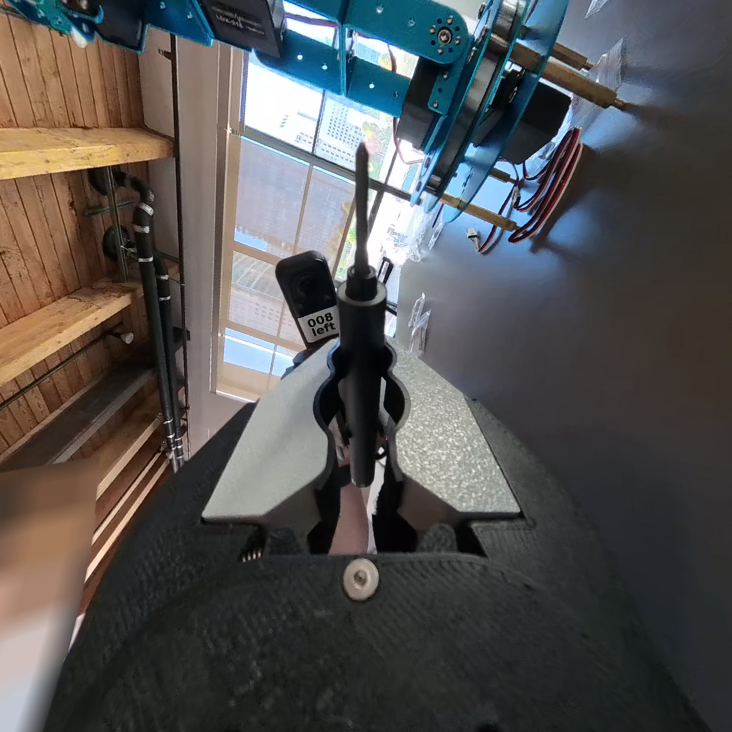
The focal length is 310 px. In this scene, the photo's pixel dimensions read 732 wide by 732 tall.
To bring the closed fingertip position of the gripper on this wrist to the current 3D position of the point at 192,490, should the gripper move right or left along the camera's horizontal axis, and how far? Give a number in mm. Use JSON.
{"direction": "left", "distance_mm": 37}

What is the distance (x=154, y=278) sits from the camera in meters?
3.007

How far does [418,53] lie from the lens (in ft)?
0.528

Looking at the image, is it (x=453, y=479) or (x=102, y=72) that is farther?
(x=102, y=72)

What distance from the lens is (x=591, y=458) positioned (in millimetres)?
105

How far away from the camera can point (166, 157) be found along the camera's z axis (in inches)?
112.69

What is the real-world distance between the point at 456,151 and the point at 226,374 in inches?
209.35

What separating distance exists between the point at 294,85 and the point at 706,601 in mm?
3874

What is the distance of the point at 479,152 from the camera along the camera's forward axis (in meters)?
0.190

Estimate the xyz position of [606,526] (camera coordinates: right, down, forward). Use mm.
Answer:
(73, 49, 93)

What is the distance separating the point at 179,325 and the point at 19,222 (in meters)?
2.162

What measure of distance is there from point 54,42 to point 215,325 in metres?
2.707

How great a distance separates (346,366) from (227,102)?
3701 mm

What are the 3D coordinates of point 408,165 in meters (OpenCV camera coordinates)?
(0.437, -2.045, 3.129)

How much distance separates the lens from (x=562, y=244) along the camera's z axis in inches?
6.31

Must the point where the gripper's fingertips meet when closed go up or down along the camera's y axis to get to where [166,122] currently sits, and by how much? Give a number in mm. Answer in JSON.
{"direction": "up", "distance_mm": 2238}

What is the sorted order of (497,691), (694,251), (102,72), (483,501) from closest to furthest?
1. (497,691)
2. (483,501)
3. (694,251)
4. (102,72)

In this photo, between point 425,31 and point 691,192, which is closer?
point 691,192

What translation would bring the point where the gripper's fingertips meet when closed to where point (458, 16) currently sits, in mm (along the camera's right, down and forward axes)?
(49, -168, 6)

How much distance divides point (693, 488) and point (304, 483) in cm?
9.6

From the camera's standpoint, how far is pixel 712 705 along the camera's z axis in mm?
62

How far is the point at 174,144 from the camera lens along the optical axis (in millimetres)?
2888

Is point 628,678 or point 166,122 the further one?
point 166,122

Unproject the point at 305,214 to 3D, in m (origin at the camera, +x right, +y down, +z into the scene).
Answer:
(-0.692, -1.729, 3.496)

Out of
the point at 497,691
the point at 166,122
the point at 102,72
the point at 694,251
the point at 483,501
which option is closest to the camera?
the point at 497,691

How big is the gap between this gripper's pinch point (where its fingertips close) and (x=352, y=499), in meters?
0.209

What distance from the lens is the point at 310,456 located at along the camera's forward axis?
0.077 metres
